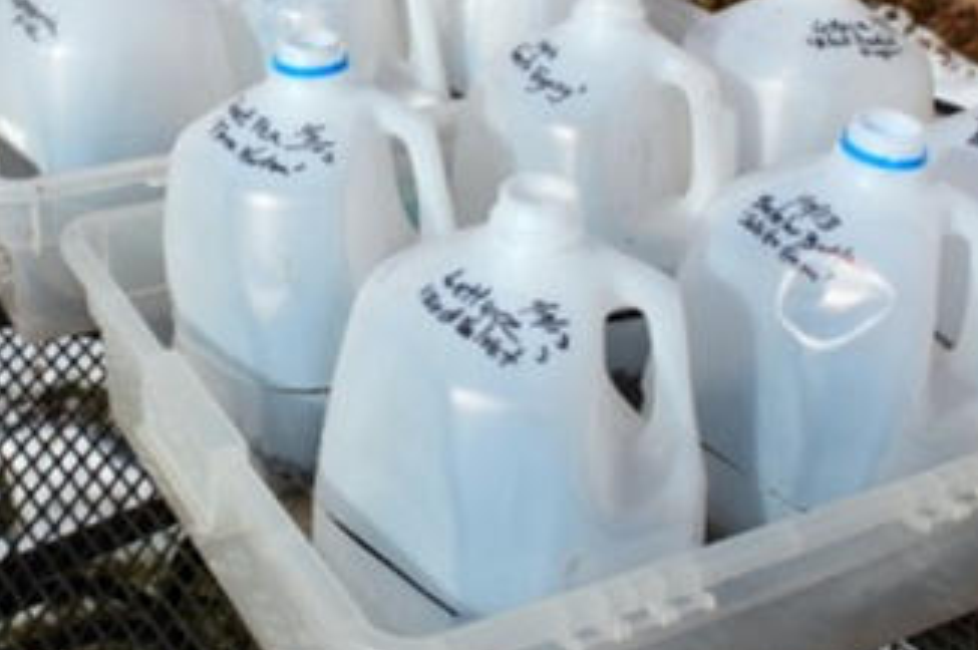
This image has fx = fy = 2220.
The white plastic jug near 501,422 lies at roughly 105.5 centimetres from the camera.
